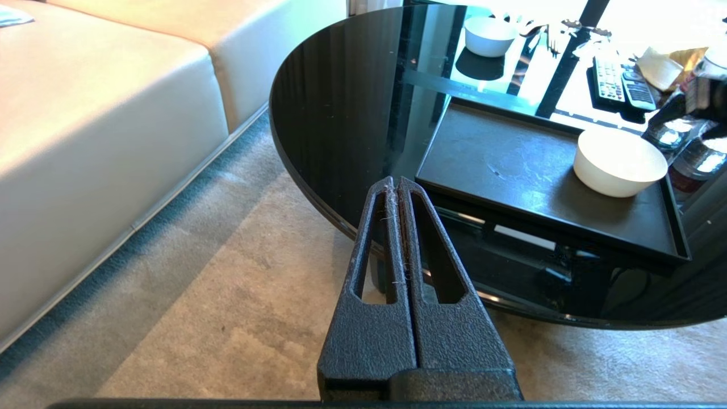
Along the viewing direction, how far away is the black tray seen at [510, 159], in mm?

Approximately 579 mm.

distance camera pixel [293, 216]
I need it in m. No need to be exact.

Its depth is about 1.06 m.

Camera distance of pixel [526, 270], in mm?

Roughly 443 mm.

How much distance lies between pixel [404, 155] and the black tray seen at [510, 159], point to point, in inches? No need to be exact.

About 7 in.

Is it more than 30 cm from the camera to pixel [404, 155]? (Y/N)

Y

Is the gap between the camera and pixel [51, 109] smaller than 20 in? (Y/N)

N

